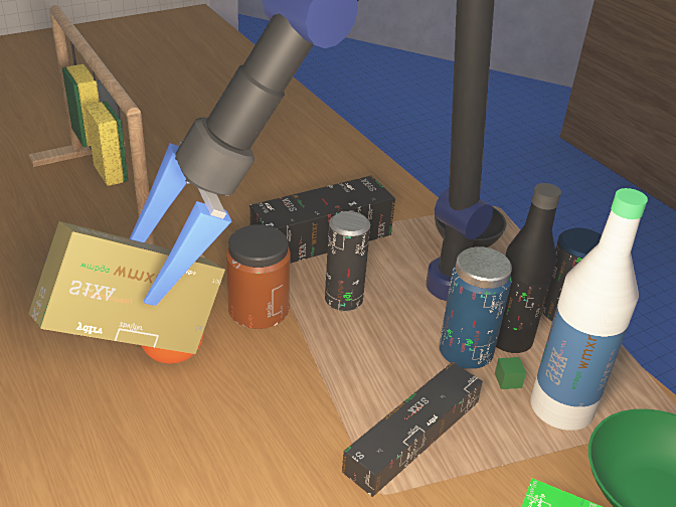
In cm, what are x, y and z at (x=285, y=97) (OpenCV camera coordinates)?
(-10.5, -31.1, 159.4)

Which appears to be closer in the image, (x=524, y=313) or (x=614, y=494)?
(x=614, y=494)

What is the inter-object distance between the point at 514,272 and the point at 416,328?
164 millimetres

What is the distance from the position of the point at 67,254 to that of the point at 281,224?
467 millimetres

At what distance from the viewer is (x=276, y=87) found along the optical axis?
645mm

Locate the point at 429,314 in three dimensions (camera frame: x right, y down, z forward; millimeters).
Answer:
(124, 83, 1096)

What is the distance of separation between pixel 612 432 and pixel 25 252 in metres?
0.825

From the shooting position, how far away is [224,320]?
1064mm

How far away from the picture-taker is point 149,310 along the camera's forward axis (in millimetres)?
747

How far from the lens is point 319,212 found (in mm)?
1154

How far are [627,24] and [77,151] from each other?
1.819 meters

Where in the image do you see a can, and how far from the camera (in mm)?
[346,261], 1033 mm

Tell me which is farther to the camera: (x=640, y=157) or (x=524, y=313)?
(x=640, y=157)

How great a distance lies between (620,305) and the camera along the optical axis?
83.4 cm

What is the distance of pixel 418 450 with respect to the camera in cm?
89.4

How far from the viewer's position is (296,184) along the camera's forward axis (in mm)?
1340

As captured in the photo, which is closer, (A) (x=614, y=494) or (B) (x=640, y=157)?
(A) (x=614, y=494)

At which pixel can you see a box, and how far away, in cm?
(116, 291), 72.1 cm

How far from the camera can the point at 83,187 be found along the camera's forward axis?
4.258 feet

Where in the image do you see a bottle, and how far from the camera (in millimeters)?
[530,272], 964 millimeters
